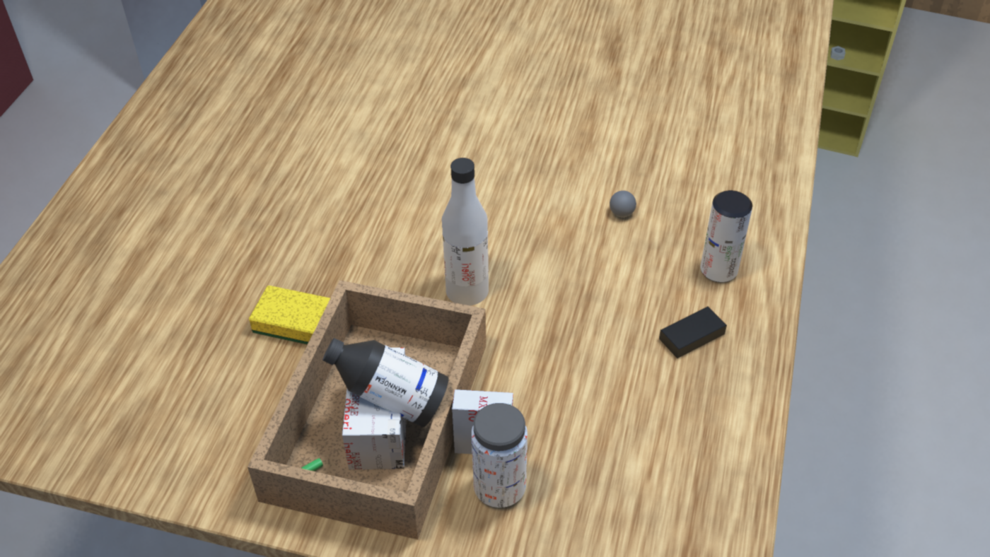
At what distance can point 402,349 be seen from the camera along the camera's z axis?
4.529 ft

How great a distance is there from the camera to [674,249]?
160.1 cm

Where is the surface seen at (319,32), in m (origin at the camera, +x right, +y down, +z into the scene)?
(-0.312, -0.439, 1.973)

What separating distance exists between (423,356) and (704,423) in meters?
0.37

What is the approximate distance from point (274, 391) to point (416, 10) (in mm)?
872

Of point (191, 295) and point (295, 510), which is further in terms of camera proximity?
point (191, 295)

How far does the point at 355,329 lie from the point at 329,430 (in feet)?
0.55

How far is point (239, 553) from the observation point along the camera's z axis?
84.79 inches

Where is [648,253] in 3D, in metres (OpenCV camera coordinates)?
(0.221, -0.036, 1.596)

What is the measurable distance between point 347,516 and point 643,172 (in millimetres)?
733

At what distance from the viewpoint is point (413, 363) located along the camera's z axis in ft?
4.31

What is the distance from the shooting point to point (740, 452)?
1364 mm

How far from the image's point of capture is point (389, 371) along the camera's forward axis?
1.29m

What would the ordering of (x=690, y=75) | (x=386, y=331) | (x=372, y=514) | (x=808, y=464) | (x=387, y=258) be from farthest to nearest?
(x=808, y=464), (x=690, y=75), (x=387, y=258), (x=386, y=331), (x=372, y=514)

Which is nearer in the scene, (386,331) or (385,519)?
(385,519)

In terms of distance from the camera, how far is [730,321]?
4.945 ft

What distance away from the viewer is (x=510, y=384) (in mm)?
1438

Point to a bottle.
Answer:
(465, 238)
